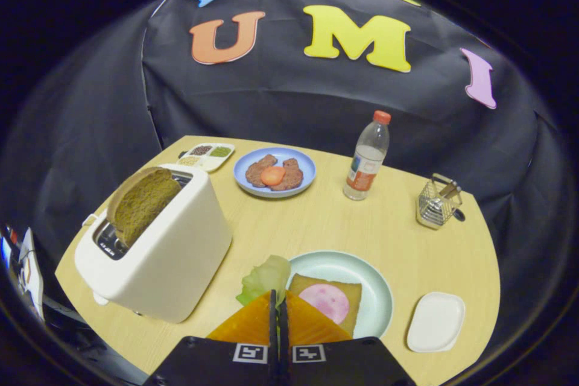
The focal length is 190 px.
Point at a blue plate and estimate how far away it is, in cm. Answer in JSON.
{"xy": [284, 153], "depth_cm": 53.1}
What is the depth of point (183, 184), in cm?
22.4
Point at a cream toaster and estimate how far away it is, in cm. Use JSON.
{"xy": [149, 277], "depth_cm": 15.0}
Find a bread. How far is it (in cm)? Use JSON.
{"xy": [149, 188], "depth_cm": 16.0}
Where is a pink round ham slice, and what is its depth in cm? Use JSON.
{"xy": [327, 298], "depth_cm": 24.6}
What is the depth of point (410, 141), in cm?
56.1
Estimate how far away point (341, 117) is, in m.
0.584
